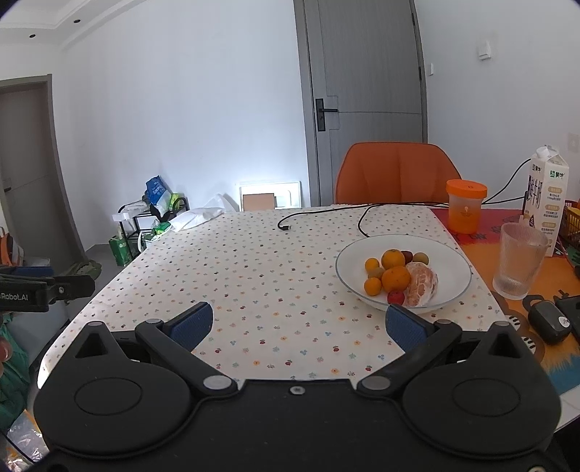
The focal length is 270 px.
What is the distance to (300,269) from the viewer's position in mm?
470

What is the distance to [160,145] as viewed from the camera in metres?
1.925

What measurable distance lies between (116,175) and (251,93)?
1469 mm

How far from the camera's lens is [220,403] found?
0.161 ft

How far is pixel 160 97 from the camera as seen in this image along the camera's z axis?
5.759 feet

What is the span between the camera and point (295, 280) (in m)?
0.442

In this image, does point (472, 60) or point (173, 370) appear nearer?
point (173, 370)

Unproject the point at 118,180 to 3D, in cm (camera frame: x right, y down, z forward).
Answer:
(-167.3, -55.5, 207.5)

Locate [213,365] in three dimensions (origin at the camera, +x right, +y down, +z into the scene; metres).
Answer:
(-0.100, 0.148, 0.285)

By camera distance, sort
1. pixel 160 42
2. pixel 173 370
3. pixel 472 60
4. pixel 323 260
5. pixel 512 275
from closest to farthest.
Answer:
pixel 173 370 < pixel 512 275 < pixel 323 260 < pixel 472 60 < pixel 160 42

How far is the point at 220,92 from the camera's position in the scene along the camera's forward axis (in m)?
1.733

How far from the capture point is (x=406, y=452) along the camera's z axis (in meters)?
0.034

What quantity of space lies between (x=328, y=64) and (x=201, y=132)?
3.507ft

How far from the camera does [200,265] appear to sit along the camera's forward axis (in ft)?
1.685

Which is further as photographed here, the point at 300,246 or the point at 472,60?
the point at 472,60

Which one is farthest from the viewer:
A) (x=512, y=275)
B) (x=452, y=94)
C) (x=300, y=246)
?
(x=452, y=94)

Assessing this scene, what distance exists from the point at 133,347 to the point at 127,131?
2.503m

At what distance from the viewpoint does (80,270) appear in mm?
2042

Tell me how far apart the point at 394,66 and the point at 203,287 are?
1.908m

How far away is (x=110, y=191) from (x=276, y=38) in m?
2.014

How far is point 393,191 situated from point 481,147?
0.630m

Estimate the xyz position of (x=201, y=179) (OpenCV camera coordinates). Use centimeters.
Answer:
(-76.8, -48.7, 202.7)

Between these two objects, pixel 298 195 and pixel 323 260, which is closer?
pixel 323 260
